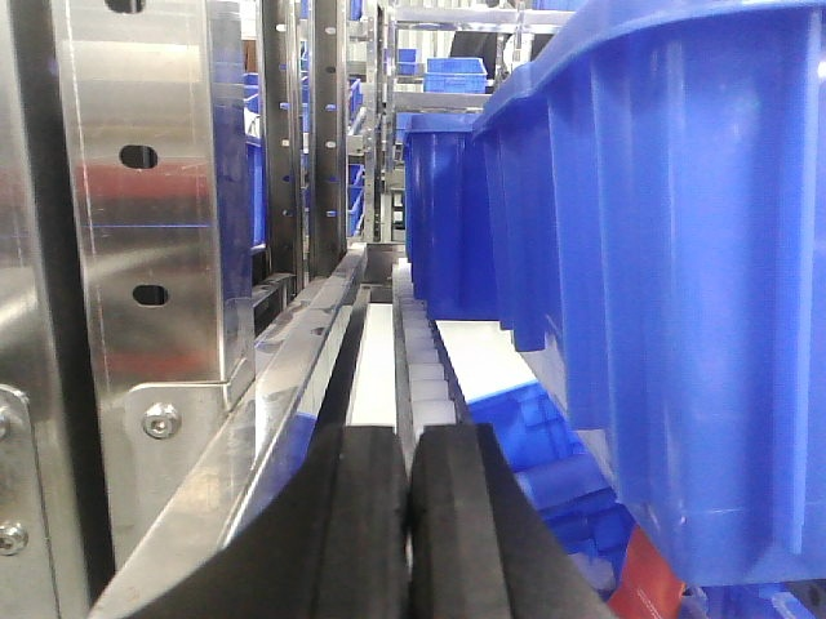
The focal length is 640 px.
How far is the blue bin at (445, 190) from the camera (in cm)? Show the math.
Actual size ≈ 17.6 cm
Edges: (439, 114), (455, 318)
Size in pixels = sqrt((455 - 439)^2 + (318 - 114)^2) = 205 px
Distance = focal length * actual size / size in pixels = 640 * 17.6 / 205 = 54.9 cm
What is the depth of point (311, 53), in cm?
88.3
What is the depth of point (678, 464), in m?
0.190
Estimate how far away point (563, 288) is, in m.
0.259
